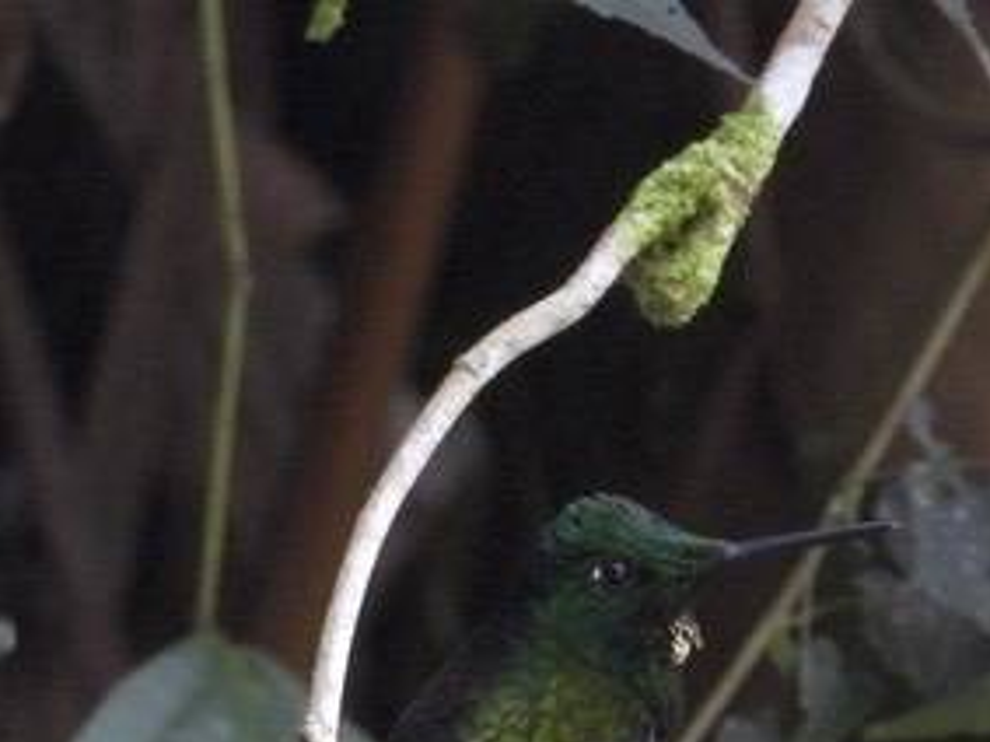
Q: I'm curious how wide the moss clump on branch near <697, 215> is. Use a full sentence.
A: The true width of the moss clump on branch near <697, 215> is 1.2 cm.
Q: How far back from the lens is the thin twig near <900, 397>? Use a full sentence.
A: The camera is separated from the thin twig near <900, 397> by 69.6 cm.
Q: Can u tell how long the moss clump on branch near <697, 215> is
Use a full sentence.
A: Based on the photo, the length of the moss clump on branch near <697, 215> is estimated at 2.5 cm.
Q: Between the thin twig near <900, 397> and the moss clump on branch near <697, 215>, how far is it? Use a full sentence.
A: The distance of the moss clump on branch near <697, 215> from the thin twig near <900, 397> is about 11.5 cm.
